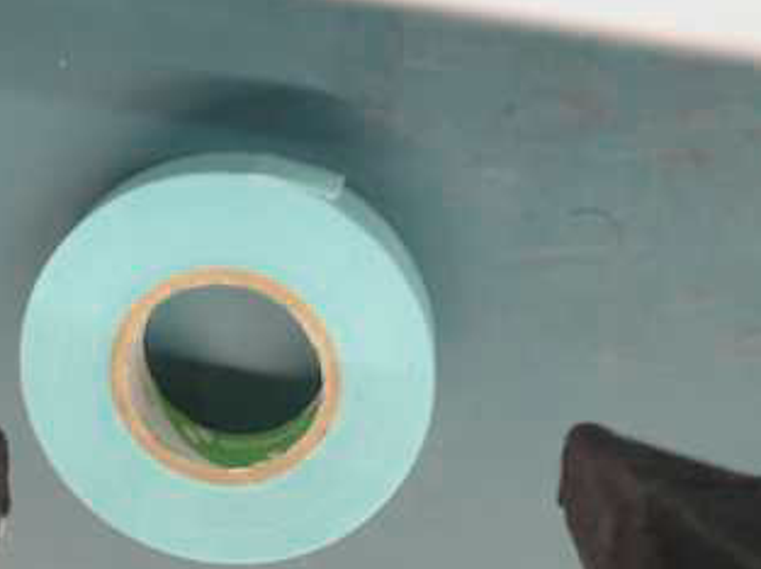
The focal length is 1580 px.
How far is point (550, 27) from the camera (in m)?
0.19
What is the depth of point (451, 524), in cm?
21.6
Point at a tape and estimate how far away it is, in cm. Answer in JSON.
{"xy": [266, 224], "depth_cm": 19.1}
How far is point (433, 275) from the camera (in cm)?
20.3
